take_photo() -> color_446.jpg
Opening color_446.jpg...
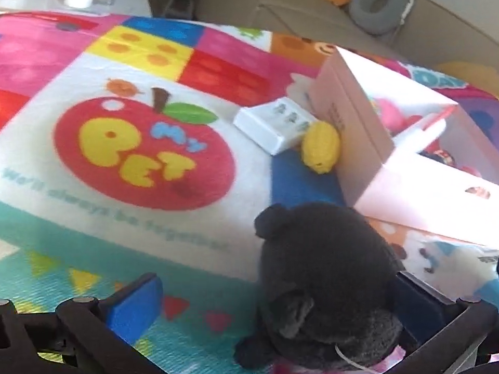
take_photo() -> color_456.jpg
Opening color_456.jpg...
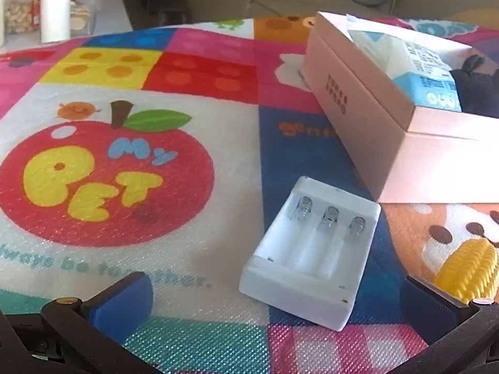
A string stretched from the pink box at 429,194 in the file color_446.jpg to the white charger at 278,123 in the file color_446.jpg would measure 141 millimetres.
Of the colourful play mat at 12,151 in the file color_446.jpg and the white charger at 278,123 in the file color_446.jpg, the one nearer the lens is the colourful play mat.
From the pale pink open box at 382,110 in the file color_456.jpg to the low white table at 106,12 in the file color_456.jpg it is 969 millimetres.
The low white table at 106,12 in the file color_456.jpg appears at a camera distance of 921 millimetres.
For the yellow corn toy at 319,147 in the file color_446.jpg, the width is 36 millimetres.
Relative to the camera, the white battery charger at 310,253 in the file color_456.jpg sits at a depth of 169 millimetres.
